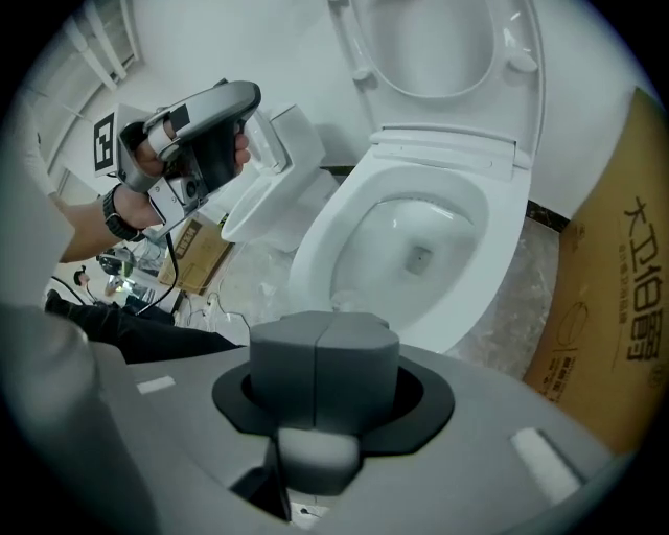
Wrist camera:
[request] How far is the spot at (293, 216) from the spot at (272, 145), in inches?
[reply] 14.8 in
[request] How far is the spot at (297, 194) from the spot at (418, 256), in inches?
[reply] 25.8 in
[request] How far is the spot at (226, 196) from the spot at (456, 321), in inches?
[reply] 71.1 in
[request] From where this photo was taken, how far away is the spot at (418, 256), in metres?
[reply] 0.478 m
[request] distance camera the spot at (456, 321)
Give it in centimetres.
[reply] 15.5 cm
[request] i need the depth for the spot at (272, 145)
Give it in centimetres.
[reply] 56.8 cm
